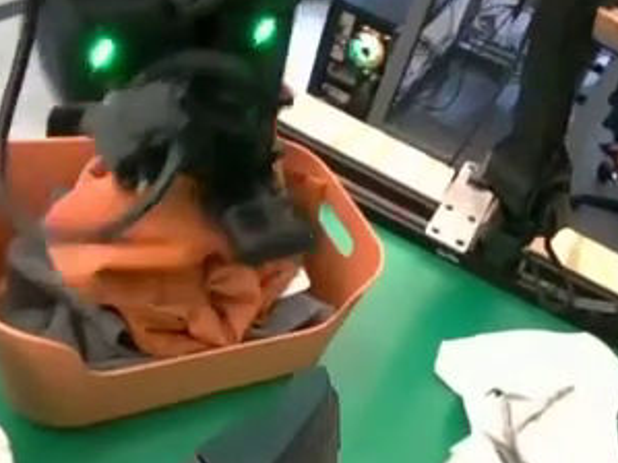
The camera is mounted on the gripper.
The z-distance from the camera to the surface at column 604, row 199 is 97.3 inches.
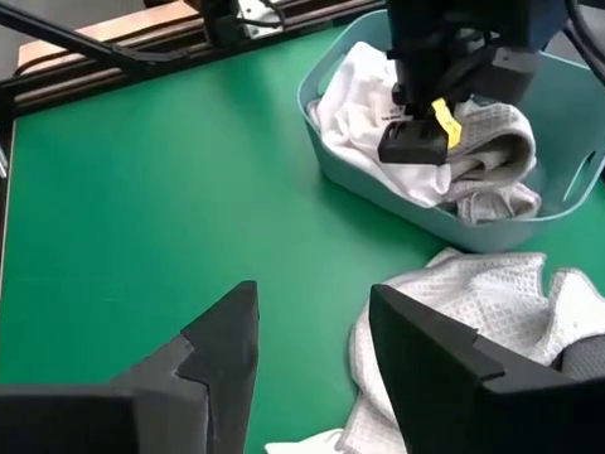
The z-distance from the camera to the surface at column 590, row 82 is 17.0 inches.
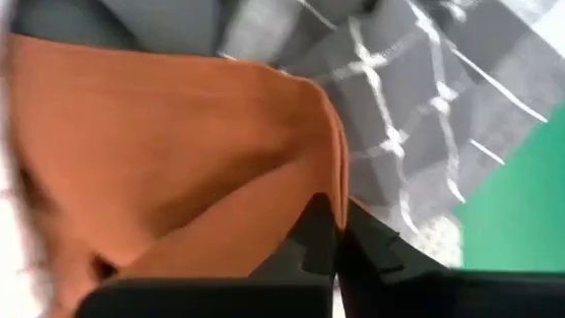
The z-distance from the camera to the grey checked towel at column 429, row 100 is 5.1 inches.
